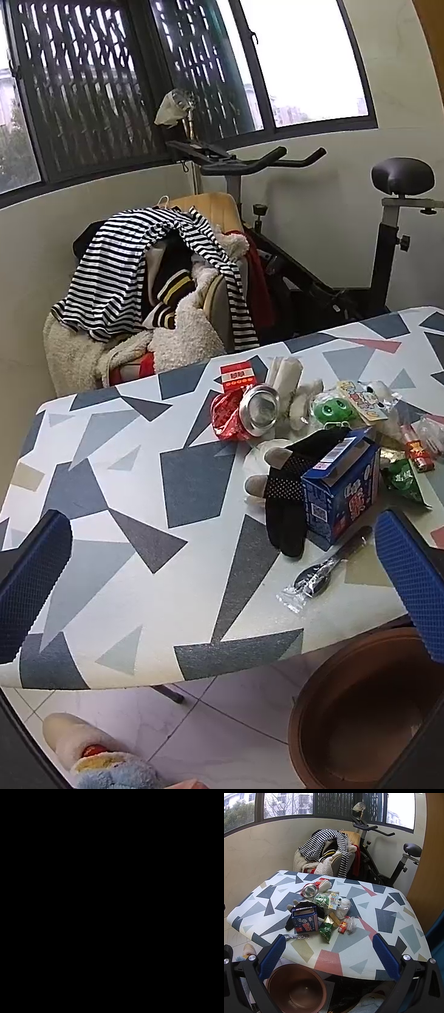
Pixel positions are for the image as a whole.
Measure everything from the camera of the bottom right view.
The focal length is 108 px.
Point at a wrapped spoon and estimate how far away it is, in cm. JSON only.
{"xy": [296, 937], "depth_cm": 34.7}
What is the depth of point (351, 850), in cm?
88.6
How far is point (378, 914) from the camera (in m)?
0.446
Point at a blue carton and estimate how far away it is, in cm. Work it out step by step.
Location: (305, 920)
Edges: (292, 921), (317, 918)
Size in the image = √((317 - 292)² + (921 - 918)²) = 25 px
Physical size ≈ 7.7 cm
Depth = focal length × physical size / size in the image = 108 × 7.7 / 25 = 33.3 cm
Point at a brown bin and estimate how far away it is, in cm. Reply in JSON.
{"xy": [296, 988], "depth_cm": 46.9}
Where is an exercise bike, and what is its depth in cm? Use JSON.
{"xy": [397, 873], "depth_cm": 87.7}
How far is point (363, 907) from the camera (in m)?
0.485
